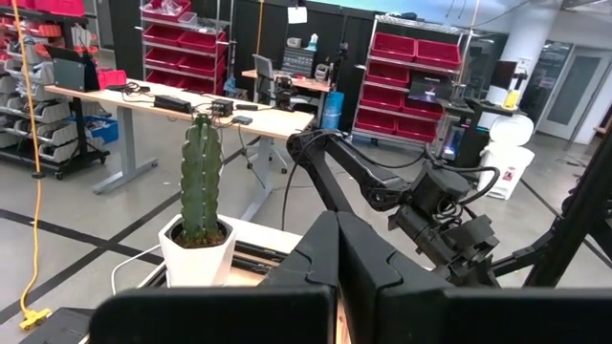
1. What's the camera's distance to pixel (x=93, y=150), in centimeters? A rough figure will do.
Estimated at 278 cm.
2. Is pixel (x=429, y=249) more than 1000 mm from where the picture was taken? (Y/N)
N
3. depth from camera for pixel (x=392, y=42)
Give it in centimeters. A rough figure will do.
420 cm from the camera.
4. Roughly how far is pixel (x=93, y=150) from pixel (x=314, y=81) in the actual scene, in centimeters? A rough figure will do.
Around 252 cm, point to point.
